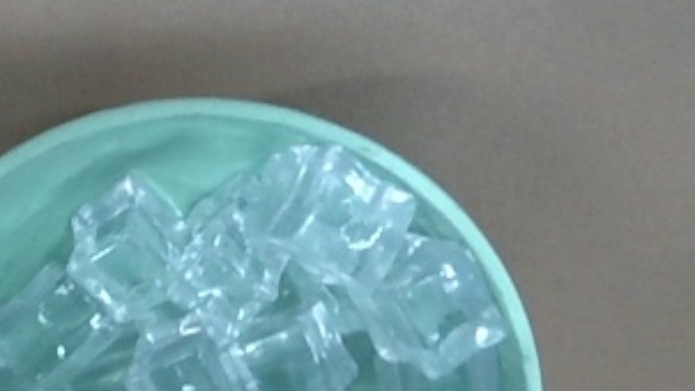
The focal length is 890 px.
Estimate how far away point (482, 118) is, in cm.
21.4
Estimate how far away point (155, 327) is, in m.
0.180
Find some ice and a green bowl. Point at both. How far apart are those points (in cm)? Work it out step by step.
Ice: pixel (130, 231), depth ≈ 17.6 cm
Green bowl: pixel (8, 224), depth ≈ 17.5 cm
Offset across the image ≈ 2.4 cm
Depth offset = 17.6 - 17.5 = 0.1 cm
Straight-line distance = sqrt(offset across the image^2 + depth offset^2) = sqrt(2.4^2 + 0.1^2) = 2.4 cm
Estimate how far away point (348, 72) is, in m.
0.211
